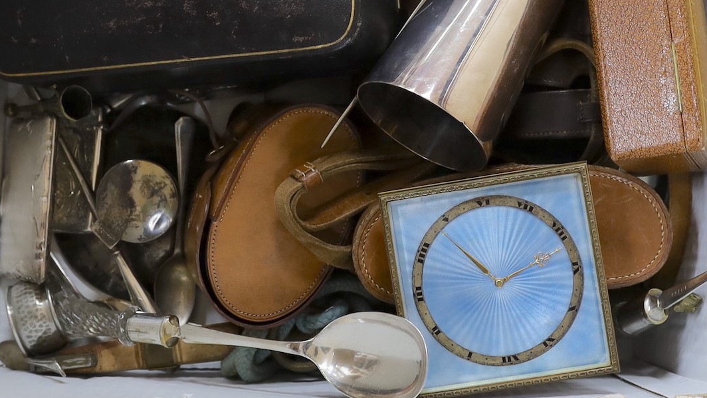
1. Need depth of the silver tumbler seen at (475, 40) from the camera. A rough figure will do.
54 centimetres.
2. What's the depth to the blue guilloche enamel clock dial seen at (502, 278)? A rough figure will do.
52 centimetres.
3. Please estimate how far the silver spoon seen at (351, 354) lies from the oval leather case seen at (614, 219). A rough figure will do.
14 centimetres.
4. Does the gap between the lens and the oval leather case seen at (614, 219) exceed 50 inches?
No.
